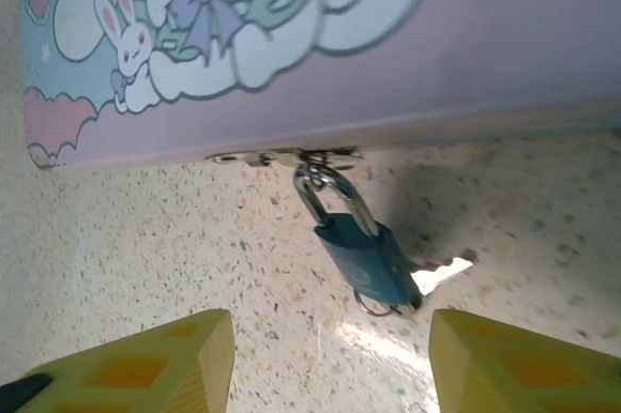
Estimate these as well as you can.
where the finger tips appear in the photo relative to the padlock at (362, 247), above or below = below
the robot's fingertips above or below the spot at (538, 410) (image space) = above
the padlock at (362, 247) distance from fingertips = 2.3 cm
